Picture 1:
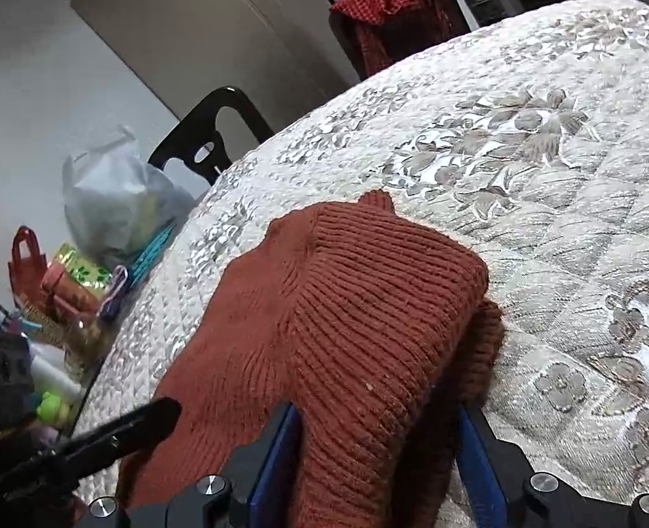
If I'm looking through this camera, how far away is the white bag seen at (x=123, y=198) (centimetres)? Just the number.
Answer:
87.8
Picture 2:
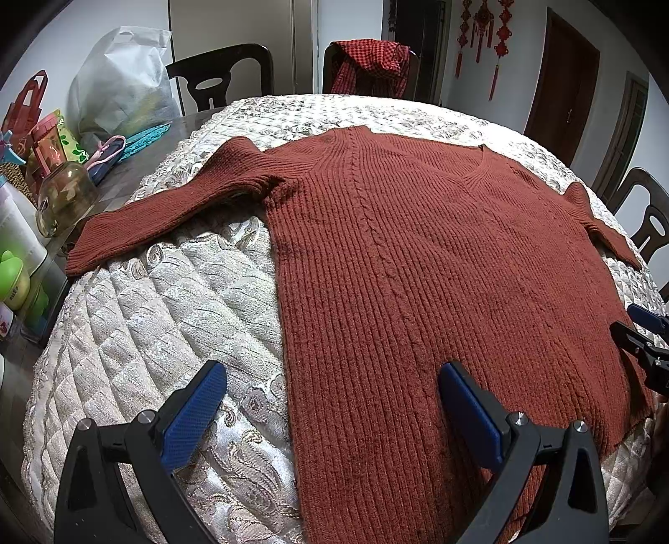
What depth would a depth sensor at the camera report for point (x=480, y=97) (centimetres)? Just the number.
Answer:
182.7
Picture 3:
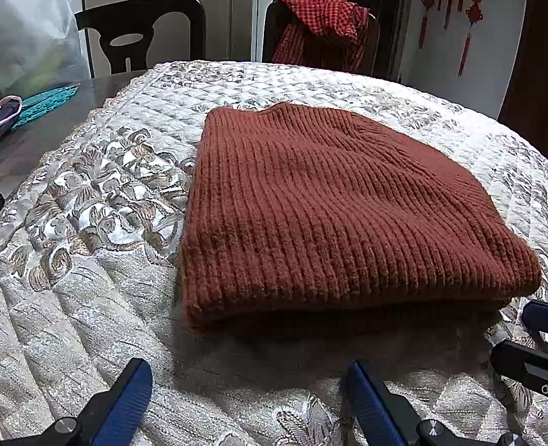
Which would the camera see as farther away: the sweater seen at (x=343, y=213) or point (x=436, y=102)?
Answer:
point (x=436, y=102)
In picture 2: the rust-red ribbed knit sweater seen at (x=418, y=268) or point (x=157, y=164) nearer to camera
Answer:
rust-red ribbed knit sweater seen at (x=418, y=268)
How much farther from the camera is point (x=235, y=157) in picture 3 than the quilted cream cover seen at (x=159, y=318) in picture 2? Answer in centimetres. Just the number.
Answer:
3.3
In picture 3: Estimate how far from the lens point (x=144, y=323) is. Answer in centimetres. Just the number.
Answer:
12.5
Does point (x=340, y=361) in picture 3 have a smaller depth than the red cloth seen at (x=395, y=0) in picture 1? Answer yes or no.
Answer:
yes
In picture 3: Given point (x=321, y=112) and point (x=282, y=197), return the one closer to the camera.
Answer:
point (x=282, y=197)
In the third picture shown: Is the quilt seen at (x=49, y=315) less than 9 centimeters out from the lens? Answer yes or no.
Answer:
no
